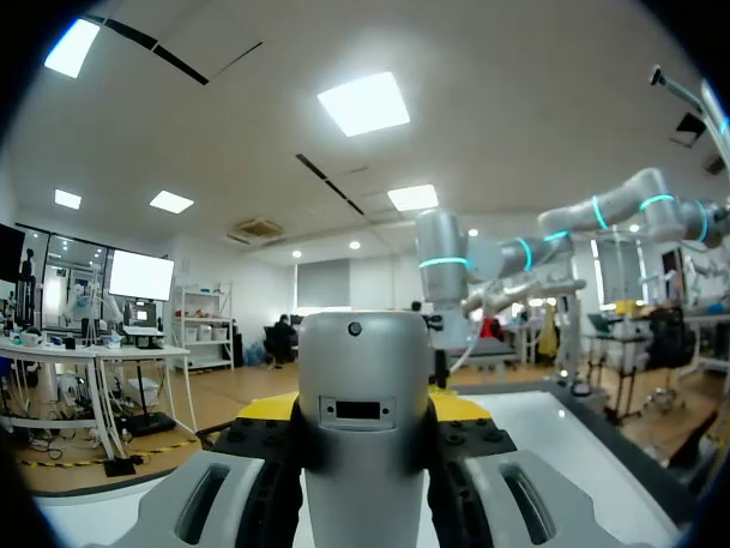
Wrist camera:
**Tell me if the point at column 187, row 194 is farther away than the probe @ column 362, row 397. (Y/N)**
Y

